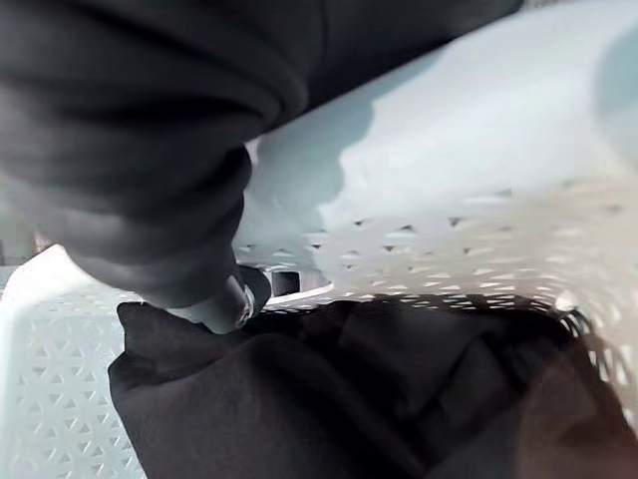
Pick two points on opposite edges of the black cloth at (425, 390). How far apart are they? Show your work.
Physical span: about 24.4 cm
Opposite edges: (112, 390), (610, 390)
Span in pixels = 610 - 112 = 498 px
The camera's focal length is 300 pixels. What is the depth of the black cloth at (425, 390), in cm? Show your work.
Distance from the camera = focal length * physical span / span in pixels = 300 * 24.4 / 498 = 14.7 cm
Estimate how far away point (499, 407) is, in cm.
13.7
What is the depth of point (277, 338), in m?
0.143
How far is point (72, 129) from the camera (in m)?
0.036
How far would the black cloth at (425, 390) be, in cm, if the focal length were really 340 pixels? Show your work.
Distance from the camera = focal length * physical span / span in pixels = 340 * 24.4 / 498 = 16.7 cm
